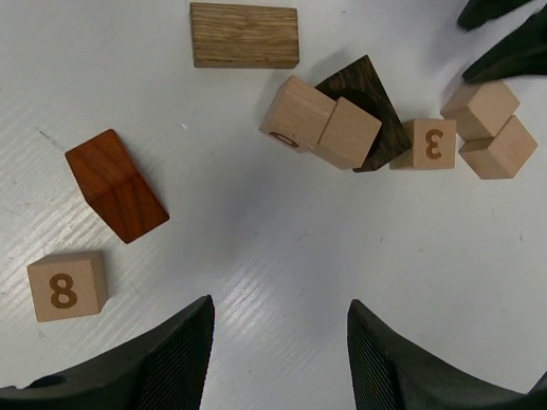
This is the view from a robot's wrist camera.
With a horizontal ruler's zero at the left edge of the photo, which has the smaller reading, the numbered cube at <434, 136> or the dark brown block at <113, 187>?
The dark brown block
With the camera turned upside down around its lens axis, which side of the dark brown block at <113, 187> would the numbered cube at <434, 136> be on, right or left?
Left
